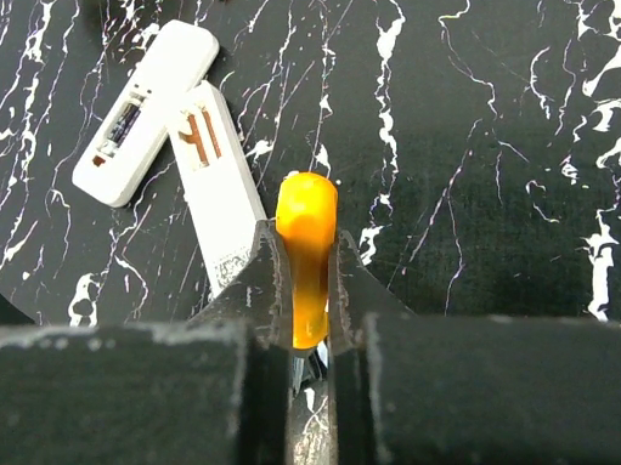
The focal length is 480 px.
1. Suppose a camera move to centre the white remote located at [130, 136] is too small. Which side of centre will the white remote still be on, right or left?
Left
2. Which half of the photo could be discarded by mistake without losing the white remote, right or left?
Right
